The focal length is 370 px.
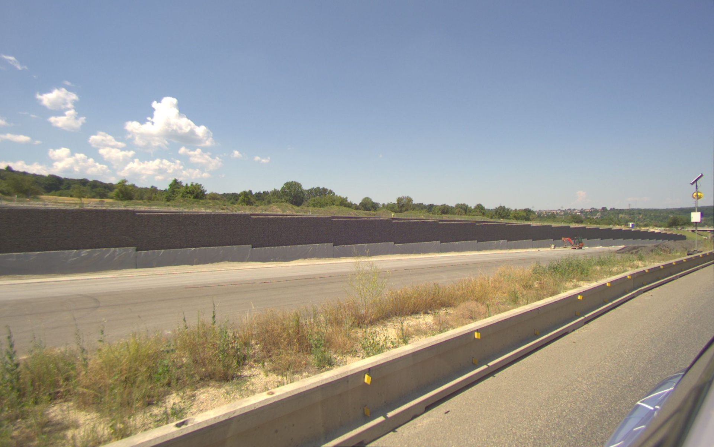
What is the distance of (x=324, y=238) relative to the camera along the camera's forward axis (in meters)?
42.3

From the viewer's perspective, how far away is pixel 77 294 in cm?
1775

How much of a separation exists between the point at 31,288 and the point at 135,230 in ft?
35.9

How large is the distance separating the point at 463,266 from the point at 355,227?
1634 centimetres

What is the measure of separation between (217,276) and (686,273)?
2357cm

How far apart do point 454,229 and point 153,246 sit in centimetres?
4237

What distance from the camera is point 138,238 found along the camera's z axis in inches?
1203

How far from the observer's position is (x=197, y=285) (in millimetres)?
20793

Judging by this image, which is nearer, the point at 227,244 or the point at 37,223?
the point at 37,223

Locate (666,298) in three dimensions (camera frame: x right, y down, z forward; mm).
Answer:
(6413, 1548, 7539)

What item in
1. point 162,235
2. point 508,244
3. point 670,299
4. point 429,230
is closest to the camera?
point 670,299

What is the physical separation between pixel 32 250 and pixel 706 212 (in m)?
39.5

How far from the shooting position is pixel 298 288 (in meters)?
19.8

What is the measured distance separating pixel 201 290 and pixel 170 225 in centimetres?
1561

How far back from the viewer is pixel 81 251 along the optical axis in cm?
2787

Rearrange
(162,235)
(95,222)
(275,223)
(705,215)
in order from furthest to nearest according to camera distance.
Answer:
(275,223)
(162,235)
(95,222)
(705,215)

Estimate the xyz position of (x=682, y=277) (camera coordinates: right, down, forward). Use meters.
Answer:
(9.37, 1.58, 10.49)

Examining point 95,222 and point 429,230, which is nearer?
point 95,222

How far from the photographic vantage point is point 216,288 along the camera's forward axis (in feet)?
64.5

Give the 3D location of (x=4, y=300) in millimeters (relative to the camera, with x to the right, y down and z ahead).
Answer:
(-15224, 3434, 16151)

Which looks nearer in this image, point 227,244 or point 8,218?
point 8,218

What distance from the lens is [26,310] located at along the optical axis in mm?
14386

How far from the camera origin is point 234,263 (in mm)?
32083
